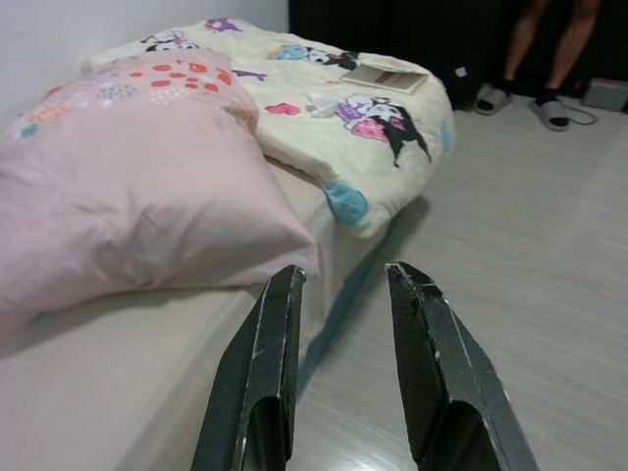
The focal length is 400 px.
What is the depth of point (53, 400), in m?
0.46
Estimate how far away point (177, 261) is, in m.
0.50
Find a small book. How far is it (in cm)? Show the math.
Location: (404, 82)
Opposite edges: (346, 73), (420, 84)
Apparent size = sqrt((420 - 346)^2 + (84 - 73)^2) = 75 px
Real size: about 20.3 cm
Distance from the camera = focal length * real size / apparent size = 400 * 20.3 / 75 = 108.3 cm
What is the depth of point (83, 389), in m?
0.47
